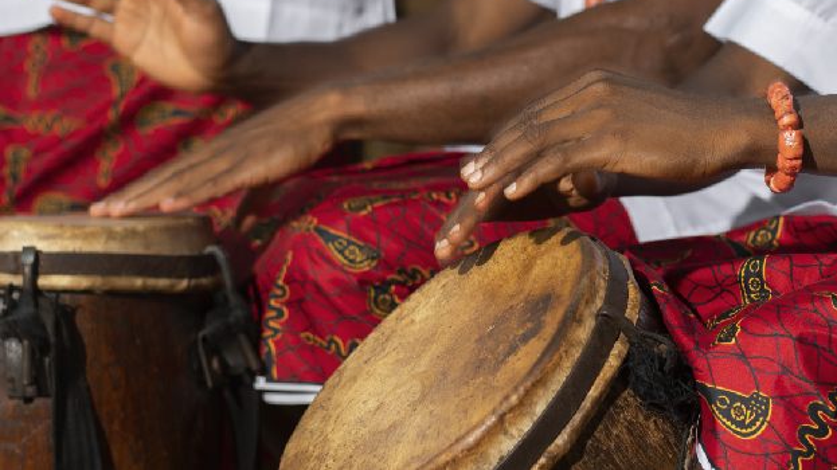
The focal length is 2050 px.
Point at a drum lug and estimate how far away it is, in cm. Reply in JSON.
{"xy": [227, 333], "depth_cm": 160.4}
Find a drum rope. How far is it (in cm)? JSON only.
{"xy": [658, 372], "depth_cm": 121.0}
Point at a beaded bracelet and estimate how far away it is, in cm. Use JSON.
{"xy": [785, 140], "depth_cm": 127.6}
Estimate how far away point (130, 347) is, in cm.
153.3
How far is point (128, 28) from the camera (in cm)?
185.9
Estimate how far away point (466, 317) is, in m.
1.333
